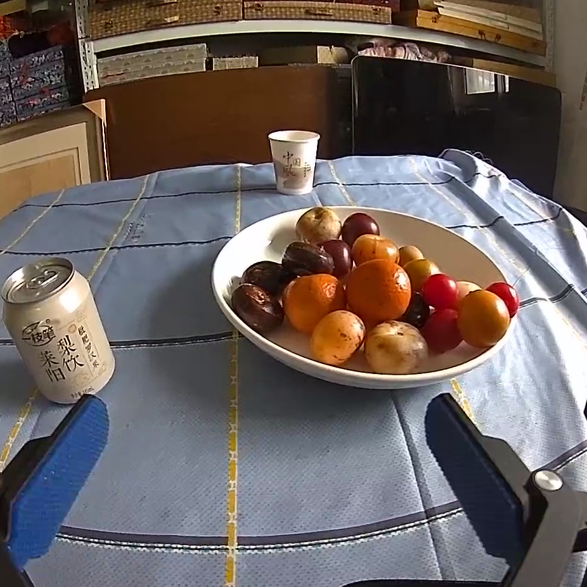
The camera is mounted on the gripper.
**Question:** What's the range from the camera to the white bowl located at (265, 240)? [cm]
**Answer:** 38.6

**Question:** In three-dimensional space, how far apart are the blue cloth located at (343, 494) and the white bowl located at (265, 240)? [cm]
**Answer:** 25.6

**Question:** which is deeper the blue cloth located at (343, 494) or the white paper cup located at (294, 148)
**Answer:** white paper cup

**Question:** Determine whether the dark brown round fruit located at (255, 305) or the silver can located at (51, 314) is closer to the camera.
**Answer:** silver can

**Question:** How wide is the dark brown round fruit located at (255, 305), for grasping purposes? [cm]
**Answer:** 2.8

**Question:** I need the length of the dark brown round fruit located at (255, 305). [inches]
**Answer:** 1.6

